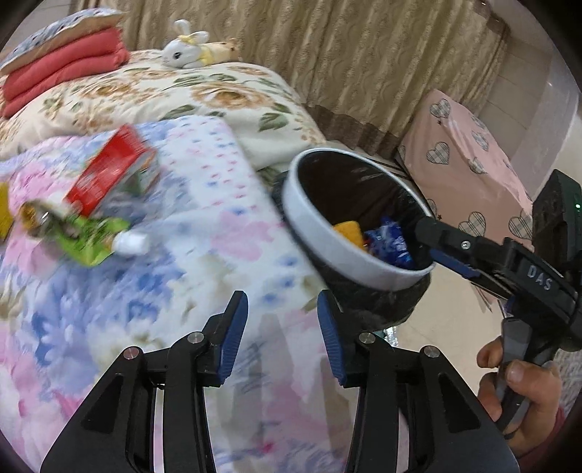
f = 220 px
Which is nearer in depth, pixel (283, 340) or the white-rimmed bin @ (349, 250)? -> pixel (283, 340)
Can you tell me whether pixel (251, 282) or pixel (357, 52) is closer to the camera? -> pixel (251, 282)
Check whether the camera can see a green wrapper. Yes or no? -> yes
